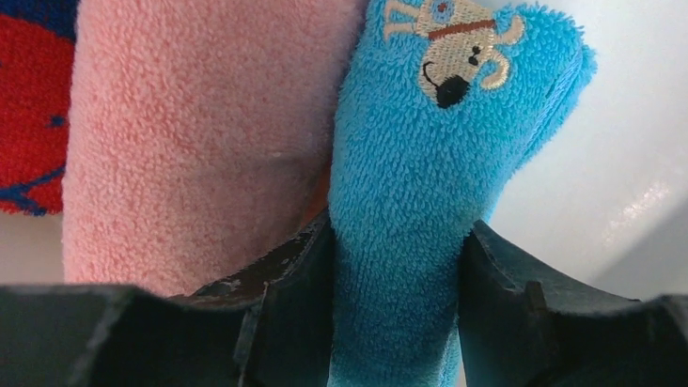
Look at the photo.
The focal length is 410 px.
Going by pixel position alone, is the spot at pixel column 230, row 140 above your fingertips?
Yes.
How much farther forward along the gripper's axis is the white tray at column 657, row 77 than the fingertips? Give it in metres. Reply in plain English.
Roughly 0.027 m ahead of the tips.
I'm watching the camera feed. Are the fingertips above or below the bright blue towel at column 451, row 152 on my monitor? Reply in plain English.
The fingertips appear below the bright blue towel at column 451, row 152 in the image.
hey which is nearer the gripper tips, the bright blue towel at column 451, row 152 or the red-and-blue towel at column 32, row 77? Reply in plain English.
That would be the bright blue towel.
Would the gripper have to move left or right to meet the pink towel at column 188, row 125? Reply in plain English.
Left, I think.
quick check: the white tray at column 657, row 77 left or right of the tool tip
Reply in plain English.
For the white tray at column 657, row 77, it's right.
